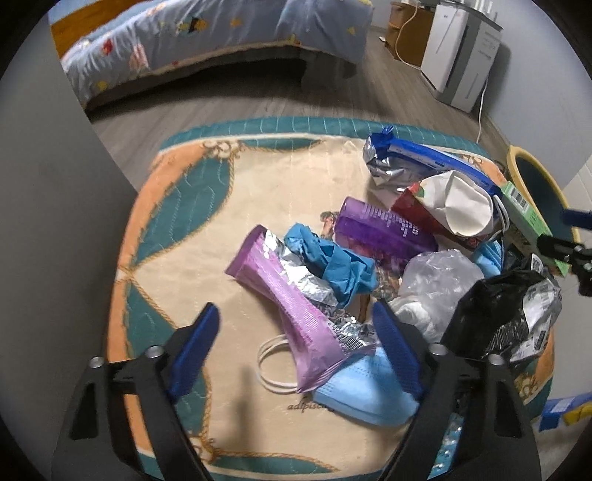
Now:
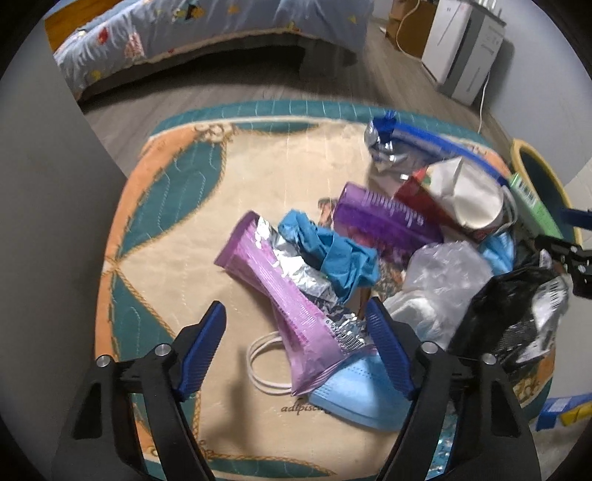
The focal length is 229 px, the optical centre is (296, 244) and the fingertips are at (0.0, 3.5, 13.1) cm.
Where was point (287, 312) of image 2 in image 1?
[293, 315]
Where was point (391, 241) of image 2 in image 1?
[389, 251]
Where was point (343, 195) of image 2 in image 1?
[343, 209]
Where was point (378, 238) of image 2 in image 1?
[376, 248]
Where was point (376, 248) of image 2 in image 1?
[374, 257]
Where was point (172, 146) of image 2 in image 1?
[182, 161]
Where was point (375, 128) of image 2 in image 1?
[373, 144]
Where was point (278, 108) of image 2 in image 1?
[281, 125]
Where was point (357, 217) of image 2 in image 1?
[357, 229]
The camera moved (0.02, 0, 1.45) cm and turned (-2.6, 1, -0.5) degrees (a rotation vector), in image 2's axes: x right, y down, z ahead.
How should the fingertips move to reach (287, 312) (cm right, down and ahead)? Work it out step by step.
Same point in image 1: (293, 315)
Lens distortion: small
Corrected for the turn = (293, 315) rotated by (2.6, -1, 0.5) degrees = (288, 304)
Shift in y = 304 - 312 = -8 px, too small to triangulate
Depth: about 11.2 cm
Right of the camera = (x - centre x) * depth / focal length = (287 - 296) * 11.2 / 229 = -0.4 cm
Down from the camera = (y - centre y) * depth / focal length = (312 - 244) * 11.2 / 229 = 3.3 cm
From the fingertips = (right, down, depth) - fingertips = (-0.4, 3.3, 11.2) - (0.0, 3.5, 13.1) = (-0.4, -0.2, -1.9) cm
Between the fingers? yes
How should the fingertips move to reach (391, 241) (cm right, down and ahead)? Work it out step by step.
Same point in image 1: (389, 251)
Lens distortion: small
Corrected for the turn = (389, 251) rotated by (2.6, -1, 0.5) degrees = (384, 241)
Shift in x = 384 - 391 = -7 px, too small to triangulate
Depth: about 16.3 cm
Right of the camera: about 7.2 cm
Down from the camera: about -0.2 cm
From the fingertips = (right, down, depth) - fingertips = (7.2, -0.2, 16.3) - (0.0, 3.5, 13.1) = (7.2, -3.7, 3.2) cm
Between the fingers? no
